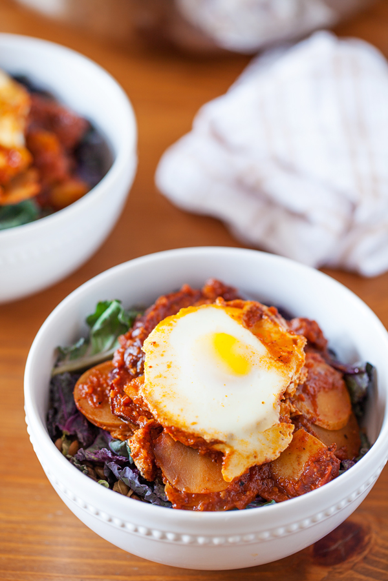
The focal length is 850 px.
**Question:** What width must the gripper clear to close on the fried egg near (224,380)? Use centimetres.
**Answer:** Probably around 6.5 centimetres.

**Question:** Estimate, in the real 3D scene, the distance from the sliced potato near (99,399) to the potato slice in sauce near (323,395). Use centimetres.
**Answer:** 9.1 centimetres

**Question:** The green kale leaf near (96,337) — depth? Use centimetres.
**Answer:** It's 37.0 centimetres away.

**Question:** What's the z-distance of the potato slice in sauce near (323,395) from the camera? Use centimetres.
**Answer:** 34.6 centimetres, roughly.

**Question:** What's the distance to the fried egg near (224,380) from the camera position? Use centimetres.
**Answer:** Somewhere near 31.8 centimetres.

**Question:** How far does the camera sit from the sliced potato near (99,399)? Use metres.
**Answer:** It's 0.343 metres away.

